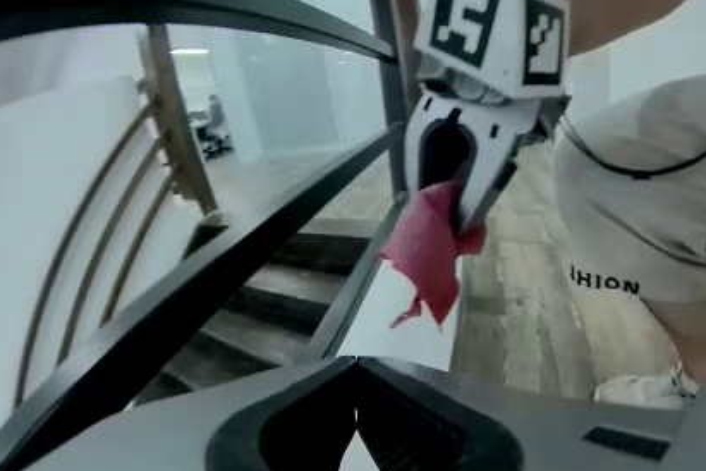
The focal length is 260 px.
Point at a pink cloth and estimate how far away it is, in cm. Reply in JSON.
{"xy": [423, 248], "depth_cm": 20.1}
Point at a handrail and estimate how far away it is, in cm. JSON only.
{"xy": [143, 114], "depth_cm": 119.2}
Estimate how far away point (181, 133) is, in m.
1.374
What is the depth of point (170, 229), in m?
1.434
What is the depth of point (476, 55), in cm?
13.0
